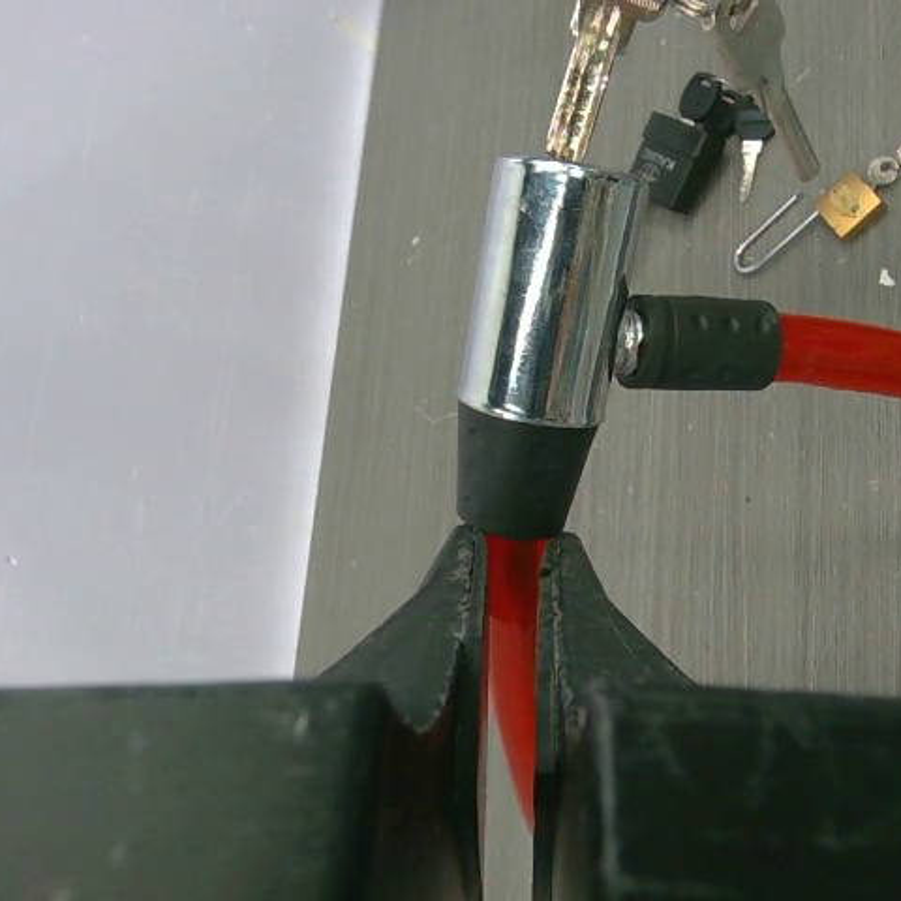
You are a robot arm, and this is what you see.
Which direction, right or left, gets the chrome cylinder over to the small brass padlock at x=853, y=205? right
Is the chrome cylinder supposed to come closer to the camera or go farther from the camera to get to the small brass padlock? farther
Is the gripper opening of 0.05 m too narrow to fit around the chrome cylinder? True or false? false
